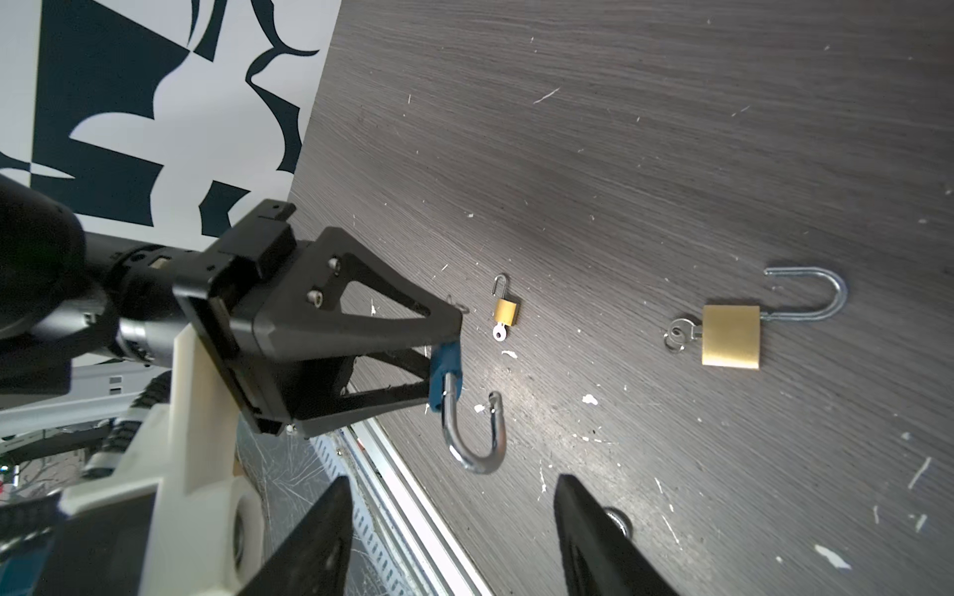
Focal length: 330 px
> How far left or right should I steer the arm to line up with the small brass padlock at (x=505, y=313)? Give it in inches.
right by 1.8 inches
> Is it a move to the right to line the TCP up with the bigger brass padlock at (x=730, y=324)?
yes
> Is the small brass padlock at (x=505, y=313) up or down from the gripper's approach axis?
down
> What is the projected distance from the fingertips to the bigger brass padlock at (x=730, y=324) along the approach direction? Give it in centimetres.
10.9 centimetres
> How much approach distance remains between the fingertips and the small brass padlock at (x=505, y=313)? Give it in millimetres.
199 millimetres
